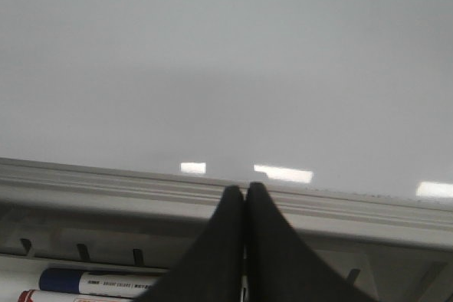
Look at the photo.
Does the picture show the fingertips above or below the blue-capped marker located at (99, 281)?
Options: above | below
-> above
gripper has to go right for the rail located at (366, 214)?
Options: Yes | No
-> Yes
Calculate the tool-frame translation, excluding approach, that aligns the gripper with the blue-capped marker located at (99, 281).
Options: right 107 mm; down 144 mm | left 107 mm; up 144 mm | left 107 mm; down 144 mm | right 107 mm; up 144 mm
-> left 107 mm; down 144 mm
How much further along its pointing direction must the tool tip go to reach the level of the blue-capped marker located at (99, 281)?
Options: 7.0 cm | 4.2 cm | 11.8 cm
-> 11.8 cm
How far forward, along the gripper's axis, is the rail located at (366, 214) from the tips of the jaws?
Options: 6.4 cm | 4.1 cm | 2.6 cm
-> 4.1 cm
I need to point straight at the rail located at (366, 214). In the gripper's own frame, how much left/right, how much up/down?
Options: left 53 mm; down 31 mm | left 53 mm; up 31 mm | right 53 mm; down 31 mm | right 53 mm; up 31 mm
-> right 53 mm; down 31 mm
